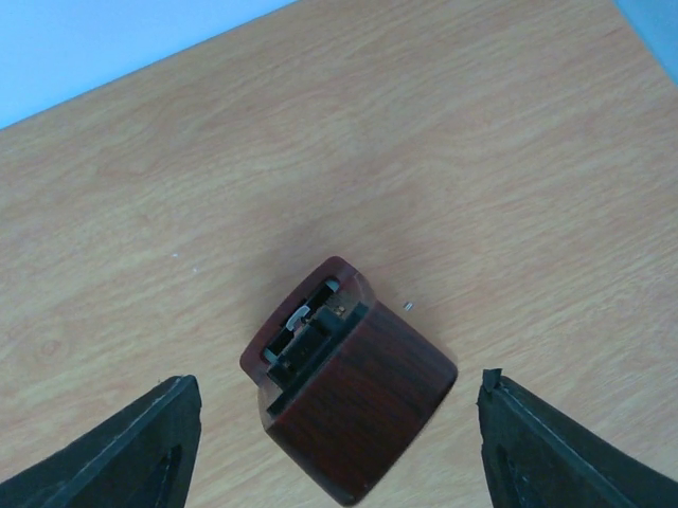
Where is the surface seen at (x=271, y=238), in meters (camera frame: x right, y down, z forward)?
(-0.046, -0.009, 0.299)

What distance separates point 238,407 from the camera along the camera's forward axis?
0.275 meters

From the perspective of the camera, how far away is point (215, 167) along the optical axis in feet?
1.024

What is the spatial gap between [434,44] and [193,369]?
1.003ft

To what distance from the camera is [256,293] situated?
0.291 m

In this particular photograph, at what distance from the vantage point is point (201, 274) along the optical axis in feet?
0.967

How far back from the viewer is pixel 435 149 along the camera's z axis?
12.25 inches

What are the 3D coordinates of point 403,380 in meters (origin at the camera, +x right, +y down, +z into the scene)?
(0.014, 0.027, 0.087)

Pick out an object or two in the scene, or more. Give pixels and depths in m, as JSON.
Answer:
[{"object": "reddish-brown metronome", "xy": [360, 402], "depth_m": 0.086}]

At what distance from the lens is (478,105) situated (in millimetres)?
318

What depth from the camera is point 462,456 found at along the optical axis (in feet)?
0.870

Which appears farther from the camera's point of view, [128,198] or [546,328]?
[128,198]

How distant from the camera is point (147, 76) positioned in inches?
13.02

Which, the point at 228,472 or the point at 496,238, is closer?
the point at 228,472

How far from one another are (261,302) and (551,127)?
25.2cm

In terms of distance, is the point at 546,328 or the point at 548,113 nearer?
the point at 546,328

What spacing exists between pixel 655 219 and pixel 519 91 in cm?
13.5
